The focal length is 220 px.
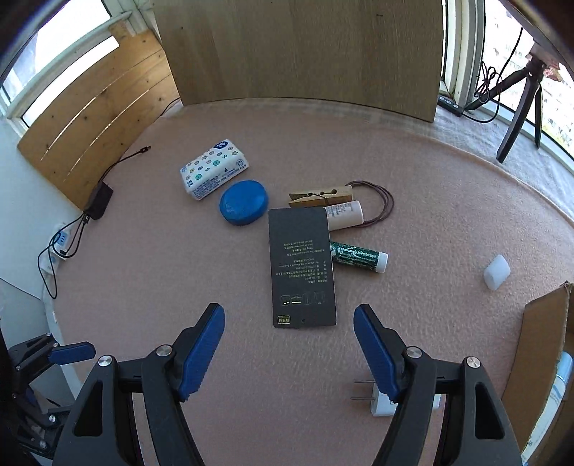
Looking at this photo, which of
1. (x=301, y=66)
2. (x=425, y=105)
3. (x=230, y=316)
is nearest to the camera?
(x=230, y=316)

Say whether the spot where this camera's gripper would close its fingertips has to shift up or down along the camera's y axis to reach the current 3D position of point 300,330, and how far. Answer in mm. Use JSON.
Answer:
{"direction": "down", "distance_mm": 25}

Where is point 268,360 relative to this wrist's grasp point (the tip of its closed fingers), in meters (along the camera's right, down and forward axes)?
(-0.016, 0.049, 0.025)

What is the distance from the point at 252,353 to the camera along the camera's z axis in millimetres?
159

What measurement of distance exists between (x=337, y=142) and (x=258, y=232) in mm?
145

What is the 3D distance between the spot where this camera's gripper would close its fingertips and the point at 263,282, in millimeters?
59

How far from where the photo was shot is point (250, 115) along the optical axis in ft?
1.027

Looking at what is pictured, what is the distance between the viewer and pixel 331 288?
158 millimetres

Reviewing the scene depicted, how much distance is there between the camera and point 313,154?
237mm

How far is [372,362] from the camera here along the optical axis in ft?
0.263

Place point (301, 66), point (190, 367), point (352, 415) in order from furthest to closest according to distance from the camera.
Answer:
point (301, 66)
point (352, 415)
point (190, 367)

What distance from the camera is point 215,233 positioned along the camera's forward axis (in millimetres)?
218

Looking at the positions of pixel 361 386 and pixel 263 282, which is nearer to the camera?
pixel 361 386

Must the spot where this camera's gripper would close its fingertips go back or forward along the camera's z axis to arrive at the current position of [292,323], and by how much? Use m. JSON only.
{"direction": "forward", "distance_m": 0.032}

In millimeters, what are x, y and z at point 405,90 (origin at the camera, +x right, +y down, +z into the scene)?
(159, -217, 212)

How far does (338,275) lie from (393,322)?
5.8 cm

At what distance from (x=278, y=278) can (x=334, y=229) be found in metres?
0.061

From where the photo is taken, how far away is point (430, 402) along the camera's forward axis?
0.145 feet

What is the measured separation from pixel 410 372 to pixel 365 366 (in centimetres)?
8.6

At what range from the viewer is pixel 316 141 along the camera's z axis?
247mm

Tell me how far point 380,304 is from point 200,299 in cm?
15.5

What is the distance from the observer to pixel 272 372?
150 mm

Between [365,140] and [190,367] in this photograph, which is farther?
[365,140]

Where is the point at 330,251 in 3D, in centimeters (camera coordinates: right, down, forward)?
(3.2, 0.2, 16.5)

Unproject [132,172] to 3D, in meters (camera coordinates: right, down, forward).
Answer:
(-0.305, -0.150, 0.339)

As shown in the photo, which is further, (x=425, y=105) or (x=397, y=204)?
(x=425, y=105)

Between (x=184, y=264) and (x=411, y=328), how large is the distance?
216mm
